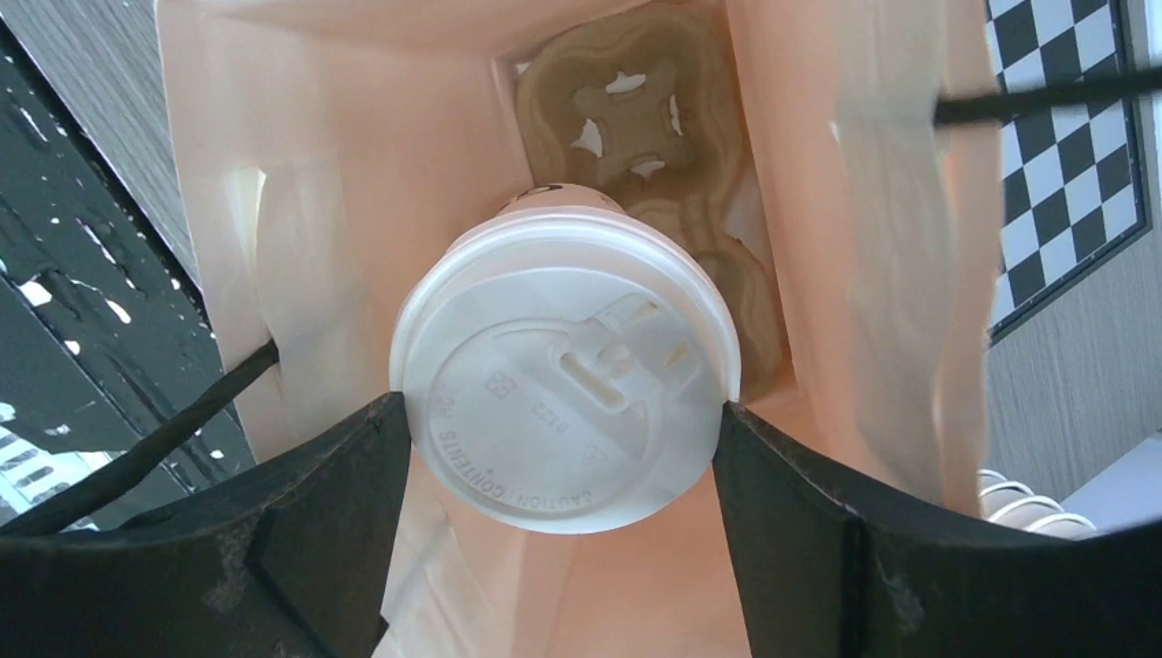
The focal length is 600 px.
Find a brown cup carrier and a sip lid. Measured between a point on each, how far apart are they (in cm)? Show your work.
Brown cup carrier: pixel (663, 163), depth ≈ 30.4 cm
Sip lid: pixel (566, 366), depth ≈ 13.8 cm
Offset in the image plane ≈ 10.7 cm
Depth offset = 30.4 − 13.8 = 16.6 cm
Distance = √(offset in the image plane² + depth offset²) = √(10.7² + 16.6²) = 19.7 cm
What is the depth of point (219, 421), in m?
0.324
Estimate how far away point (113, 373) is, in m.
0.302
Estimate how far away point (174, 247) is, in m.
0.299
